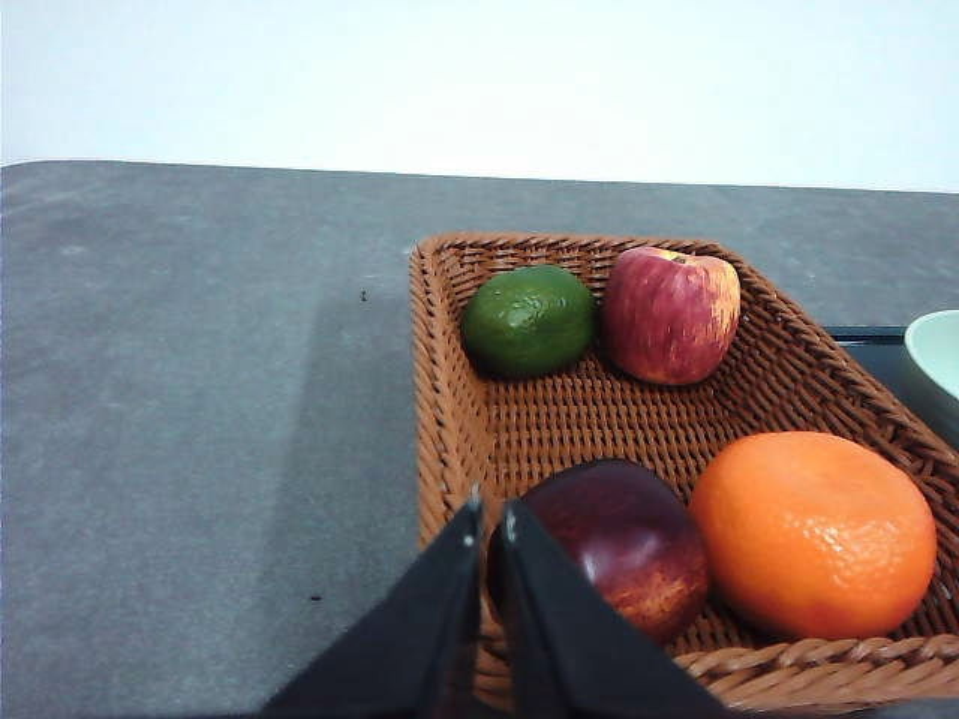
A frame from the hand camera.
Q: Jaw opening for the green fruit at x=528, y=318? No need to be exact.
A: 7 centimetres
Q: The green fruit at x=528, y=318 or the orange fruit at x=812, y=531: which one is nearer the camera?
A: the orange fruit
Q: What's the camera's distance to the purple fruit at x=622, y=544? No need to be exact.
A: 20 centimetres
